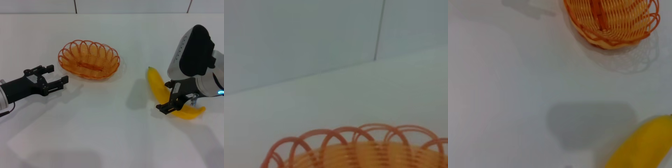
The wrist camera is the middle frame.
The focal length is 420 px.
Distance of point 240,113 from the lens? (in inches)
18 inches.
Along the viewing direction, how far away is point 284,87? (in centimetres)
53 centimetres.
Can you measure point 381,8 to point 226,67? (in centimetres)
28 centimetres.
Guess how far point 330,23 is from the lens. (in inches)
23 inches.
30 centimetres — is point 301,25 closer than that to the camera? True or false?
False.
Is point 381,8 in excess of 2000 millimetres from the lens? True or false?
False.
